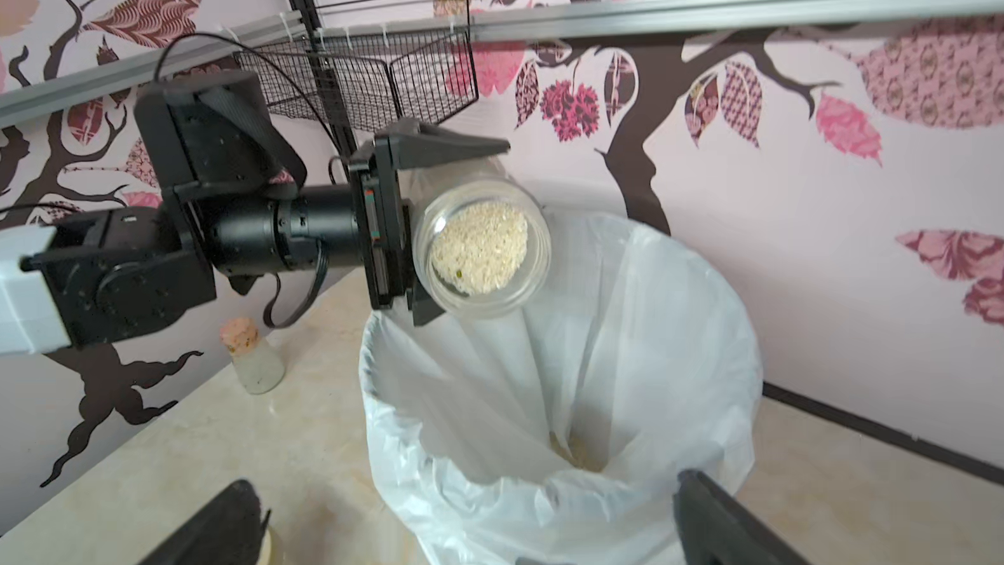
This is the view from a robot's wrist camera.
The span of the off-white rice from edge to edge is 5 centimetres.
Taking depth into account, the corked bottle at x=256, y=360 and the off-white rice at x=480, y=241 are 54 centimetres apart.
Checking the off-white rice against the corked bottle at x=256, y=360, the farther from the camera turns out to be the corked bottle.
